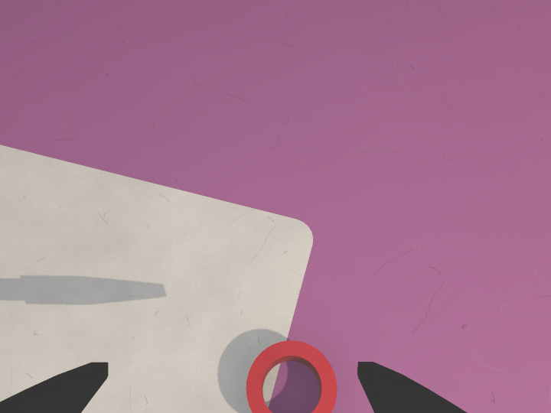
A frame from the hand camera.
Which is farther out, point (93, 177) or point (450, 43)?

point (450, 43)

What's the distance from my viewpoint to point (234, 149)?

33.6 cm

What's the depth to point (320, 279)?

29.1 cm

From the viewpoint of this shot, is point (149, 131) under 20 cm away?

no

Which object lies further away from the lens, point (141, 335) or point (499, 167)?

point (499, 167)

